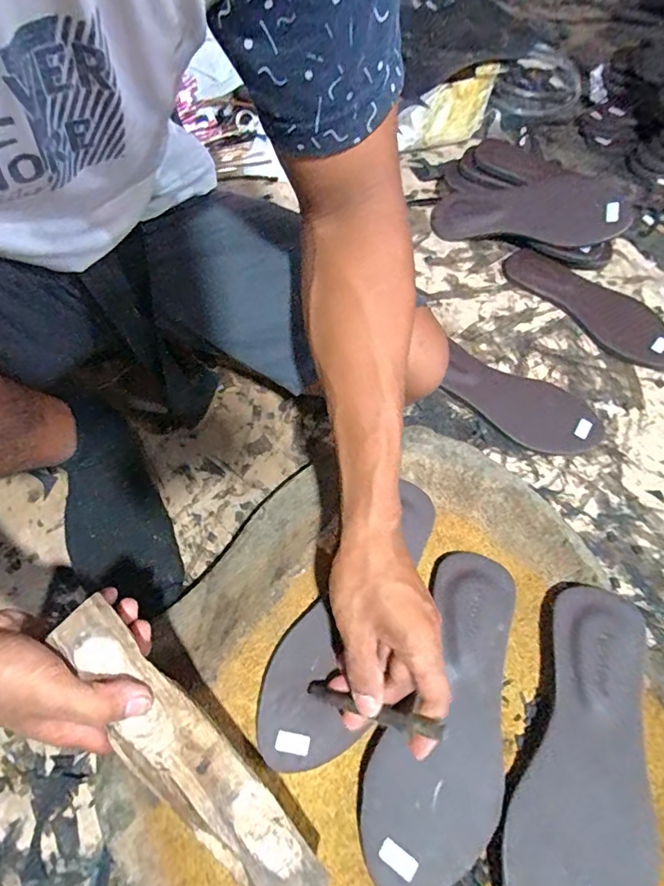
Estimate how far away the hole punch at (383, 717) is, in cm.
33.2
